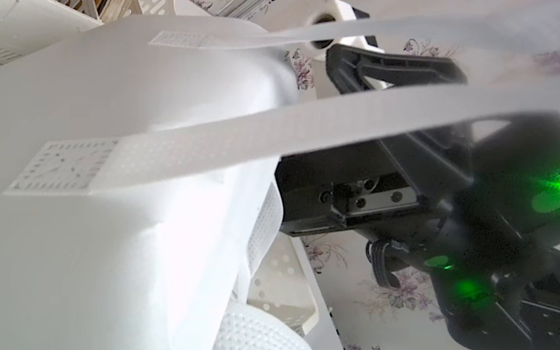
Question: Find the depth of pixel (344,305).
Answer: 90.6 centimetres

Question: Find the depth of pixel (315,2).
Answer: 95.6 centimetres

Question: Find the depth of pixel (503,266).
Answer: 29.7 centimetres

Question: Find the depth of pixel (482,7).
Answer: 86.1 centimetres

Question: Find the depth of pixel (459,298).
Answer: 31.1 centimetres

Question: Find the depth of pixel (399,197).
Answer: 24.1 centimetres

